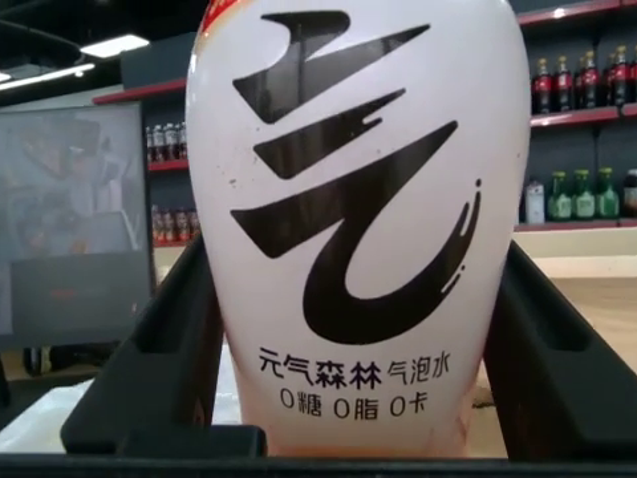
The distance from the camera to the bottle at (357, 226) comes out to 6.9 cm.
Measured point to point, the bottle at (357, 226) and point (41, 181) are 55.6 cm apart.
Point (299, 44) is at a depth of 6.4 cm.
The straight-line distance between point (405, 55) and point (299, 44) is 1.6 cm.
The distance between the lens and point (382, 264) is 7.2 cm.
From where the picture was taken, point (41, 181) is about 51.1 cm away.
